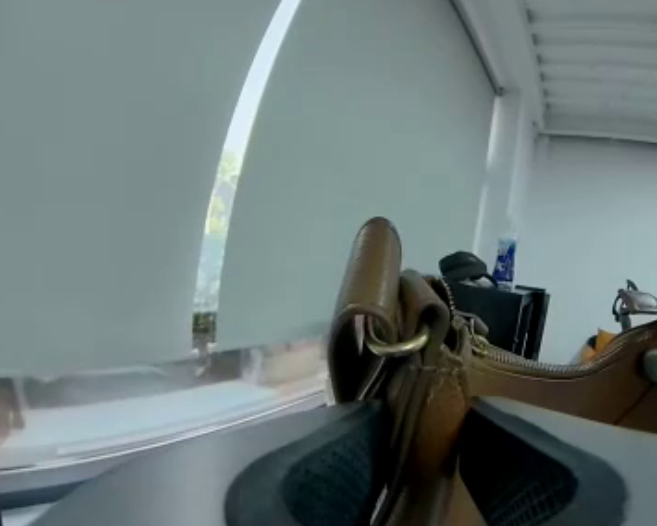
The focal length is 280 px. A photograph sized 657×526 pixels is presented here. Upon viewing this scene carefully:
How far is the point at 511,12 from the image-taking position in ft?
3.495

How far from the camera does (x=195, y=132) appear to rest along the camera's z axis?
1.952 feet

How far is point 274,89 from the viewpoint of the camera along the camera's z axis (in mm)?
672

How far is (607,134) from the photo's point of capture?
1624mm

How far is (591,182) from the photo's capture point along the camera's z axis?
5.977ft

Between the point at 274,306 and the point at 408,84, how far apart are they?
98.4 cm

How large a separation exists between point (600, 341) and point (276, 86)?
2.881 m

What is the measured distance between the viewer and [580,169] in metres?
1.895

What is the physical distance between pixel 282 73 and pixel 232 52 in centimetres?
13.8

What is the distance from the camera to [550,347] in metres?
2.031

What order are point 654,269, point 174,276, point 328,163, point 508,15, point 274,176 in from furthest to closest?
point 654,269 > point 508,15 > point 328,163 > point 274,176 > point 174,276

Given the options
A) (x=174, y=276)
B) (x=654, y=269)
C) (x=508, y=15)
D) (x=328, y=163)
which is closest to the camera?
(x=174, y=276)

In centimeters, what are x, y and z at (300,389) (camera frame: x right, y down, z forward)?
(-13.7, 53.8, 117.8)

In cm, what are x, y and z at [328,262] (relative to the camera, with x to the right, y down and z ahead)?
(-0.1, -0.3, 90.2)

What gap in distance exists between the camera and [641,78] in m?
1.014

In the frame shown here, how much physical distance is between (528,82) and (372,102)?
5.662 feet

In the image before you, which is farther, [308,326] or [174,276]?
[308,326]

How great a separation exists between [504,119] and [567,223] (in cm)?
124.2

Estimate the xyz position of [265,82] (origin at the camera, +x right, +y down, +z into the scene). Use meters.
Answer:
(-0.179, -0.443, 0.655)

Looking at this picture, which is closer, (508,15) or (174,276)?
(174,276)

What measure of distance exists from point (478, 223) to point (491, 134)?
2.317 ft

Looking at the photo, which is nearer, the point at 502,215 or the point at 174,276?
the point at 174,276

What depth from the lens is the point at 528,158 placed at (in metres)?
1.964
